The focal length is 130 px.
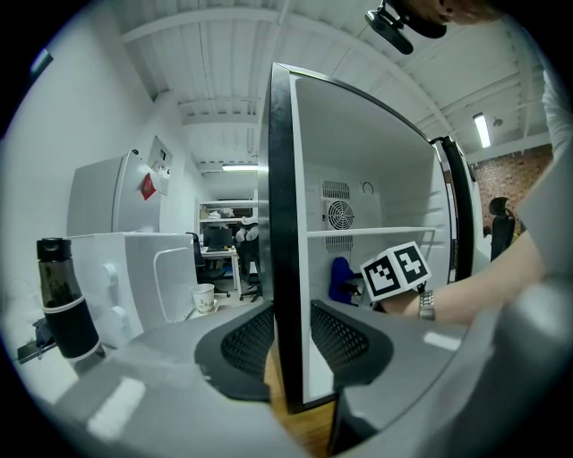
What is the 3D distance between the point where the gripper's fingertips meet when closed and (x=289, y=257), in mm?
37

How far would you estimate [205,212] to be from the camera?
2978 millimetres

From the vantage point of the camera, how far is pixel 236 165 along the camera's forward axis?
2627mm

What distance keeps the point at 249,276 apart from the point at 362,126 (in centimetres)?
191.1

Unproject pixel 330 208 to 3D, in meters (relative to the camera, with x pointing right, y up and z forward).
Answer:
(0.101, 0.062, 0.338)

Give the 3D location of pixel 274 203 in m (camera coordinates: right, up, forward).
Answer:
(-0.013, 0.022, 0.101)

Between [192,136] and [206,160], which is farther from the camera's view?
[206,160]

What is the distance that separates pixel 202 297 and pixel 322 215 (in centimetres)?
41.8

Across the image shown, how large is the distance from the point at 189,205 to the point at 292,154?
10.490 feet

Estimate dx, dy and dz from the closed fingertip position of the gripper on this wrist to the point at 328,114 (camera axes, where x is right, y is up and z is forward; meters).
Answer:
(0.044, 0.222, 0.044)

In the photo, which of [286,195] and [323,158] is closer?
[286,195]

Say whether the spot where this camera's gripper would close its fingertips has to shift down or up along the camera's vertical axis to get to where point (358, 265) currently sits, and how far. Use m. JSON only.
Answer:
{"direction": "down", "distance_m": 0.044}

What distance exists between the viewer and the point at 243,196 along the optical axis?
399.3 centimetres

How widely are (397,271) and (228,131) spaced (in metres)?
3.000

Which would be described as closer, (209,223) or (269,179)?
(269,179)

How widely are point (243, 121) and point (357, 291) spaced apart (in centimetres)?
251.9

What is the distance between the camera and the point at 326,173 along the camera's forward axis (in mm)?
351

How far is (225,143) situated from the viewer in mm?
2346

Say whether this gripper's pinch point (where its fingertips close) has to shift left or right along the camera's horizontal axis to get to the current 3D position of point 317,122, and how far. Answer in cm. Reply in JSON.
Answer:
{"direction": "right", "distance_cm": 3.4}

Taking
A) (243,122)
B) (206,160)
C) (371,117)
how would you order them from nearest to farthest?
(371,117)
(243,122)
(206,160)

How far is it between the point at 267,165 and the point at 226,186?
13.892 feet

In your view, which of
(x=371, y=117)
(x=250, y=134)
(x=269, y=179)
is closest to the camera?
(x=269, y=179)

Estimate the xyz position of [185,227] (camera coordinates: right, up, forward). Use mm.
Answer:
(-2049, 97, 2224)

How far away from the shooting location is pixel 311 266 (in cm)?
33.3

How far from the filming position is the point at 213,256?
2.466m

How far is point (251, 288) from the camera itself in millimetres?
2119

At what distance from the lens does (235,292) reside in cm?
225.9
